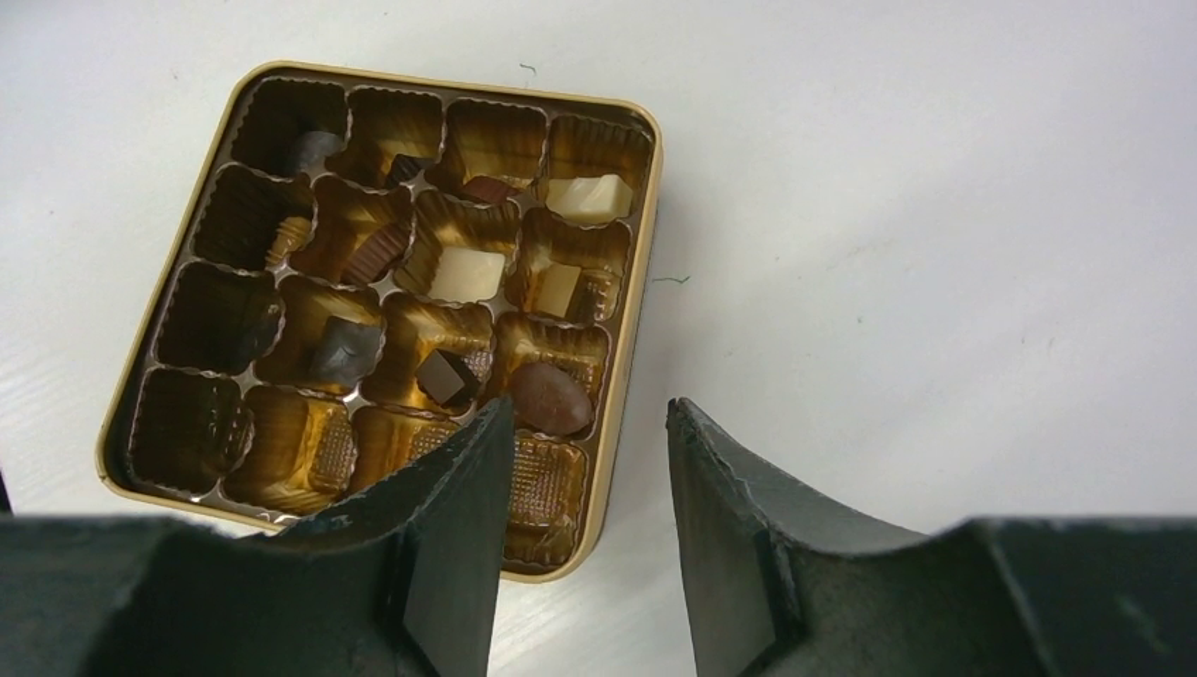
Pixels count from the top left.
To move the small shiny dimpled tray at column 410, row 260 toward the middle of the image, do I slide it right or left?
right

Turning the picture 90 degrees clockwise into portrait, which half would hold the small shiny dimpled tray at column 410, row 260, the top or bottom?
top

